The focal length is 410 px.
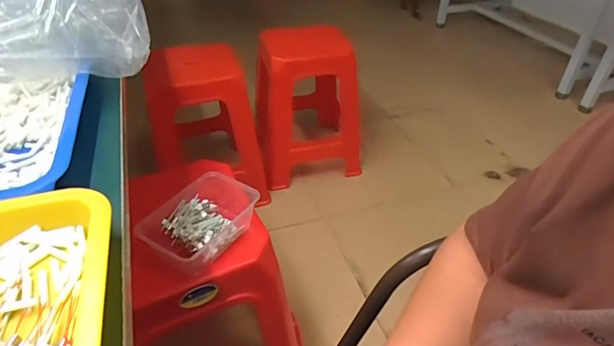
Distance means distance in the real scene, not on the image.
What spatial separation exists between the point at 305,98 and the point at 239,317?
2.872 feet

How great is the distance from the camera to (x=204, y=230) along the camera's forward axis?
643mm

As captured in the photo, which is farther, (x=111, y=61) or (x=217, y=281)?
(x=217, y=281)

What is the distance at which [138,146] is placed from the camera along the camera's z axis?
3.763 ft

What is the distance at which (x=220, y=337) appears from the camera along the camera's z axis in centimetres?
95.1

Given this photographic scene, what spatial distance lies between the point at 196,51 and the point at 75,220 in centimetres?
98.8

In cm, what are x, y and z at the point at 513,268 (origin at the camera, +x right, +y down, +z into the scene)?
(13.2, 6.1, 26.2)

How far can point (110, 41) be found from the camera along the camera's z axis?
1.584ft

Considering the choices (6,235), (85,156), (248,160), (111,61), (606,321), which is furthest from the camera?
(248,160)

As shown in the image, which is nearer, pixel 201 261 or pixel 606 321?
pixel 606 321

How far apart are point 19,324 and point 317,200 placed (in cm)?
114.2

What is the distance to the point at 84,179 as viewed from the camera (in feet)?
1.221

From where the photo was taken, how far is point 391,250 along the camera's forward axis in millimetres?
1521

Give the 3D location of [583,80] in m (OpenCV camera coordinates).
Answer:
(1.192, -0.396, 1.771)

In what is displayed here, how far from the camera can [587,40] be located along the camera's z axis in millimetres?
1582

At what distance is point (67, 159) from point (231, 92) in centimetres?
78.0

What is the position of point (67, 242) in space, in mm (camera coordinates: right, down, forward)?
(-184, 54, 315)

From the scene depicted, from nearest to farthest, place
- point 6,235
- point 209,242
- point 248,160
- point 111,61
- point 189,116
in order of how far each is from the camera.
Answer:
point 6,235
point 111,61
point 209,242
point 248,160
point 189,116

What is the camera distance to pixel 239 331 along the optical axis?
3.141 ft

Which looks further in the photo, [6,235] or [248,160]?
[248,160]

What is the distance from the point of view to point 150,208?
90.5 centimetres

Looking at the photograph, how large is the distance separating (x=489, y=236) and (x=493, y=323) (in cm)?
12.6

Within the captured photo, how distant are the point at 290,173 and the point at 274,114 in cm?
23.5
